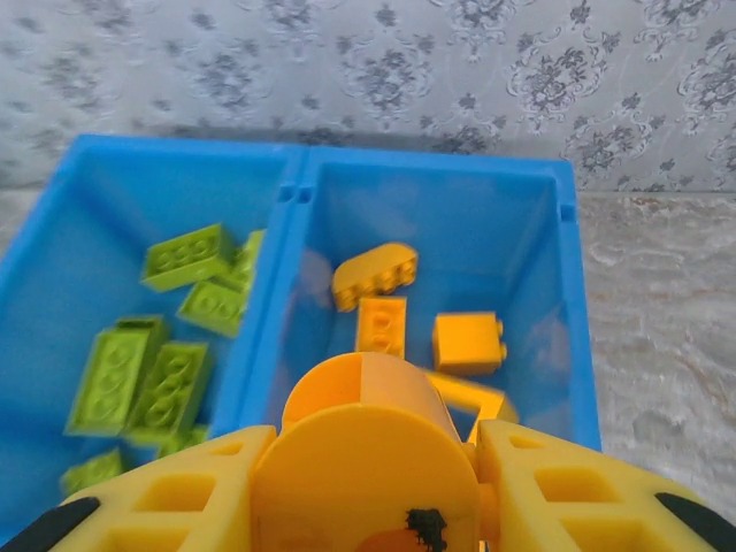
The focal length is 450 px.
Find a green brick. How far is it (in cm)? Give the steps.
Pixel: (185, 259)
Edge pixels: (144, 273), (233, 244)
Size in pixels = √((233 − 144)² + (273 − 244)²) = 94 px
Actual size ≈ 7.0 cm
Depth = focal length × actual size / size in pixels = 450 × 7.0 / 94 = 33.5 cm
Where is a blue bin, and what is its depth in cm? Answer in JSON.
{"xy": [121, 194], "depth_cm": 30.6}
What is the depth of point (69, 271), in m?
0.28
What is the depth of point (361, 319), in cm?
30.3
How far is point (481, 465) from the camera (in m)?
0.08
